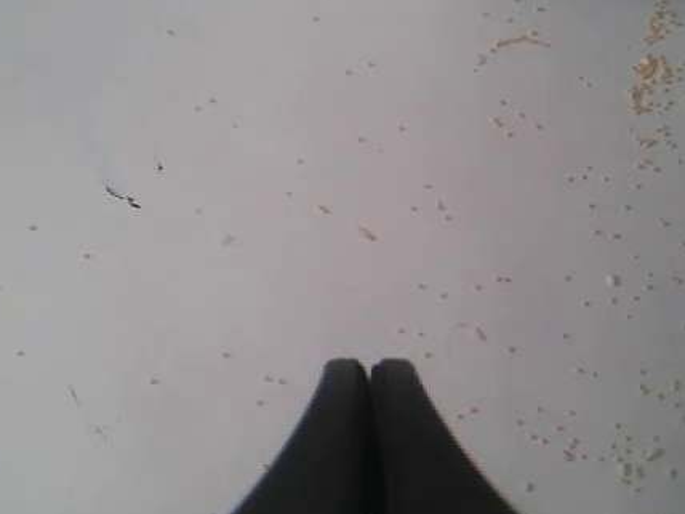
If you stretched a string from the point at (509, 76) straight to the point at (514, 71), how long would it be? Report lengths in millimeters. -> Roughly 3mm in a straight line.
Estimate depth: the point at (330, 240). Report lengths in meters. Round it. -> Roughly 0.29m from the viewpoint.
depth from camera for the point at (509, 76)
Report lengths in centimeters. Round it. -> Estimated at 30cm.
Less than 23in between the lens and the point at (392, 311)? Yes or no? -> yes
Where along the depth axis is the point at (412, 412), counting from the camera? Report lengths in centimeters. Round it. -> Looks like 10cm.
